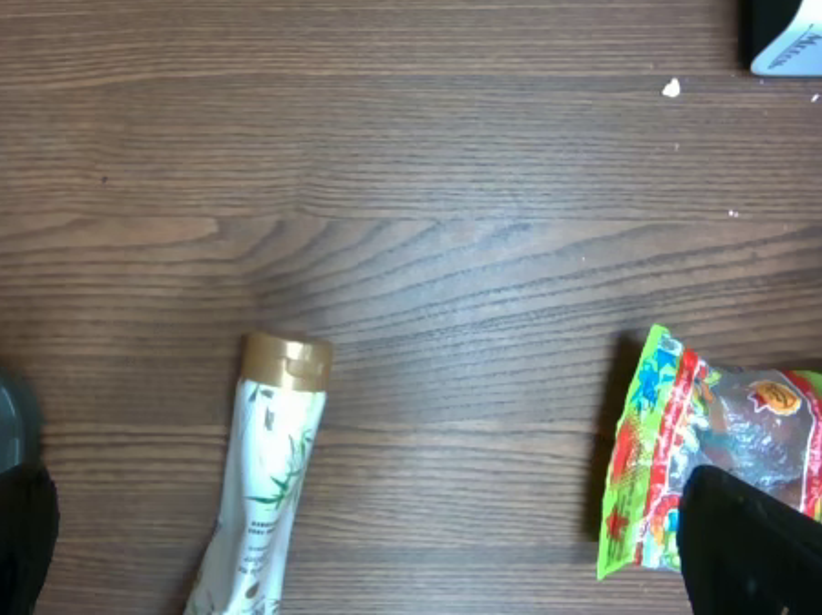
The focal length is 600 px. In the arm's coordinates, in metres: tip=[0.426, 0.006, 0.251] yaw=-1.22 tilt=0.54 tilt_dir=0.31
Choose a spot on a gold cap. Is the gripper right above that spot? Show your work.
Gold cap: pixel (287, 362)
Going straight down, the gripper lands at: (349, 380)
Gap right in the picture: about -0.032 m
Gap up in the picture: about 0.013 m
Picture right, in the arm's axes = (cos(yaw), sin(yaw)) = (cos(-1.22), sin(-1.22)) = (0.344, -0.939)
Picture up, in the arm's axes = (-sin(yaw), cos(yaw)) = (0.939, 0.344)
Move = gap right * picture right + gap up * picture up = -0.032 * (0.344, -0.939) + 0.013 * (0.939, 0.344) = (0.001, 0.035) m
Target = tip + move = (0.426, 0.006) + (0.001, 0.035) = (0.427, 0.041) m
Distance to move = sqrt(0.001^2 + 0.035^2) = 0.035 m
Lined up (within 0.02 m)? 0.035 >= 0.02, so no
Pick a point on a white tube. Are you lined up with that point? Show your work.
White tube: pixel (278, 407)
Going straight down, the gripper lands at: (349, 380)
Gap right in the picture: about -0.036 m
Gap up in the picture: about -0.010 m
Picture right, in the arm's axes = (cos(yaw), sin(yaw)) = (cos(-1.22), sin(-1.22)) = (0.344, -0.939)
Picture up, in the arm's axes = (-sin(yaw), cos(yaw)) = (0.939, 0.344)
Move = gap right * picture right + gap up * picture up = -0.036 * (0.344, -0.939) + (-0.010) * (0.939, 0.344) = (-0.022, 0.030) m
Target = tip + move = (0.426, 0.006) + (-0.022, 0.030) = (0.404, 0.036) m
Distance to move = sqrt((-0.022)^2 + 0.030^2) = 0.037 m
Lined up (within 0.02 m)? 0.037 >= 0.02, so no
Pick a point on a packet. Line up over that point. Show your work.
Packet: pixel (819, 435)
Going straight down, the gripper lands at: (349, 380)
Gap right in the picture: about 0.249 m
Gap up in the picture: about -0.024 m
Picture right, in the arm's axes = (cos(yaw), sin(yaw)) = (cos(-1.22), sin(-1.22)) = (0.344, -0.939)
Picture up, in the arm's axes = (-sin(yaw), cos(yaw)) = (0.939, 0.344)
Move = gap right * picture right + gap up * picture up = 0.249 * (0.344, -0.939) + (-0.024) * (0.939, 0.344) = (0.063, -0.242) m
Target = tip + move = (0.426, 0.006) + (0.063, -0.242) = (0.489, -0.236) m
Distance to move = sqrt(0.063^2 + (-0.242)^2) = 0.250 m
Lined up already (within 0.02 m)? 0.250 >= 0.02, so no
